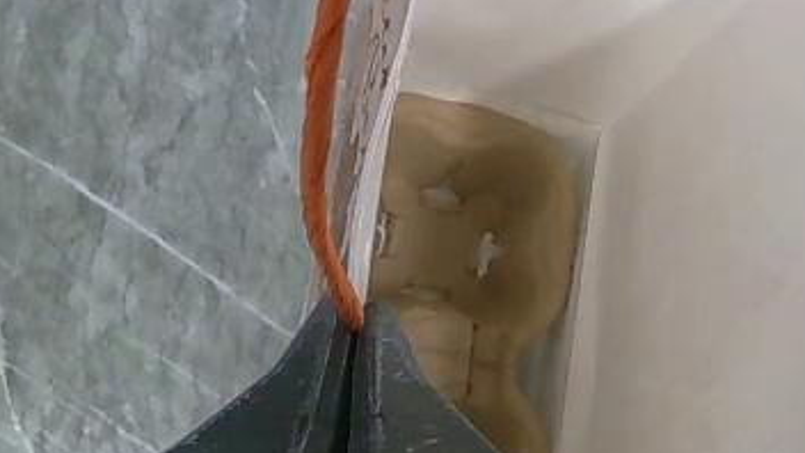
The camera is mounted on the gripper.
the brown pulp cup carrier at (479, 193) offset from the fingertips along pointing direction	6 inches
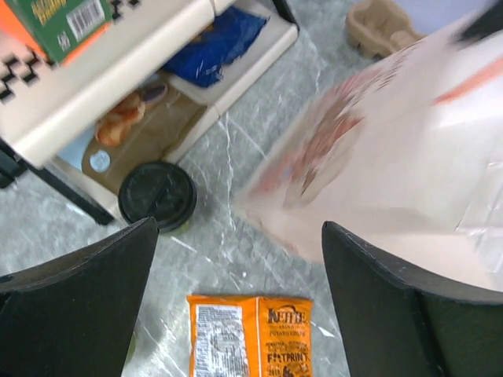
the black lid offset from the fingertips along pointing direction	6 inches
